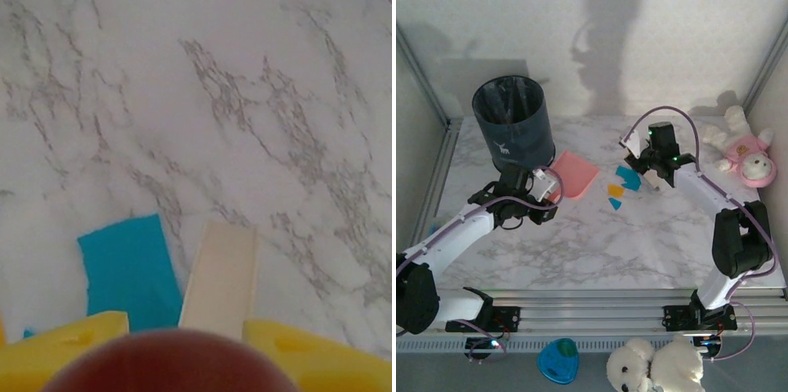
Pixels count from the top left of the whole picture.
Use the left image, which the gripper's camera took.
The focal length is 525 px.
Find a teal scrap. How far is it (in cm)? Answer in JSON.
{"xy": [130, 270], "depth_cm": 25.9}
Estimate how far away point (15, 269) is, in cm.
24.2
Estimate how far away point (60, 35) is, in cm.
29.4
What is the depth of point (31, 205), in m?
0.255
